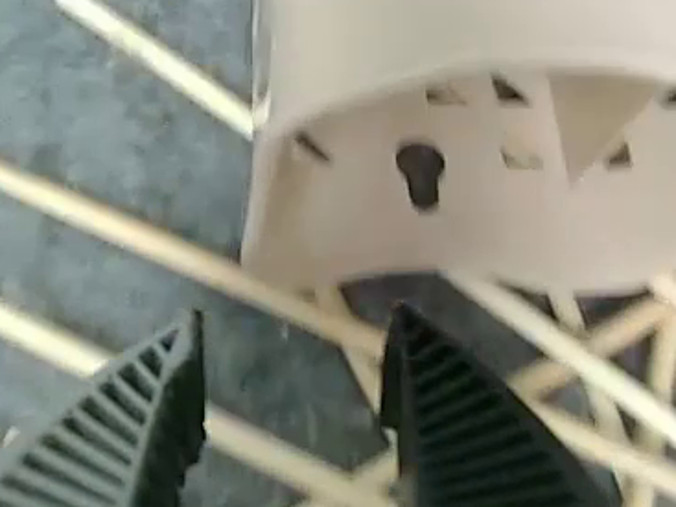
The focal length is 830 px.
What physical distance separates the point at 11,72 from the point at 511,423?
14.7 centimetres

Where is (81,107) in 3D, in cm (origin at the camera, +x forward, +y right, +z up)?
(19.3, -6.1, 3.4)

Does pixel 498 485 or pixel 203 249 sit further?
pixel 203 249

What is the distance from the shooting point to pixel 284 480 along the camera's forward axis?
0.178 m

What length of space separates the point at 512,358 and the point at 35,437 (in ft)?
0.387

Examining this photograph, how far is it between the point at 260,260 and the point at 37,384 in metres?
0.055

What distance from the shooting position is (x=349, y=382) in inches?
7.29

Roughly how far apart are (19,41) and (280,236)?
80 mm

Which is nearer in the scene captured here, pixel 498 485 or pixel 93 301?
pixel 498 485

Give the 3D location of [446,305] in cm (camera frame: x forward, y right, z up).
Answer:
(19.1, 2.5, -1.2)

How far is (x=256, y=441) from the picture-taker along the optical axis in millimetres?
180

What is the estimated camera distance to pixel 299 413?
0.600 feet

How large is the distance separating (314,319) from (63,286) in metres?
0.057

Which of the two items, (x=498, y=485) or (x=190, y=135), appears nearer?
(x=498, y=485)

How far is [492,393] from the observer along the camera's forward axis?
112 mm

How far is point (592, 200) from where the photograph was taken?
0.196 metres

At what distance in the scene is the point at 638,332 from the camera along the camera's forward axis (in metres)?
0.190

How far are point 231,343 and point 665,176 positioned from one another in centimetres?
10.8

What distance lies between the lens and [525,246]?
0.632 ft

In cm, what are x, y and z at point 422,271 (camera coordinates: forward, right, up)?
(19.1, 1.9, -0.4)

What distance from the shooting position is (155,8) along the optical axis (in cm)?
19.9
